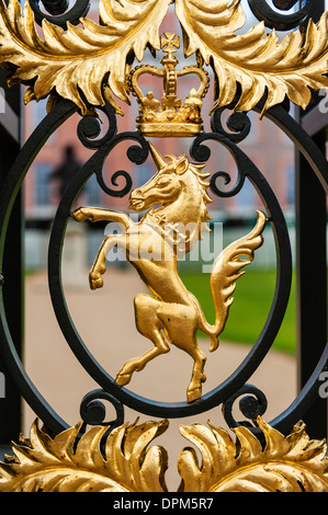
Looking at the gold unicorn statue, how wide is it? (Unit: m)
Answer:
Around 0.26m
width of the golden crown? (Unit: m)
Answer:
Around 0.11m
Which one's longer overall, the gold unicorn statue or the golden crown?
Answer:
The gold unicorn statue
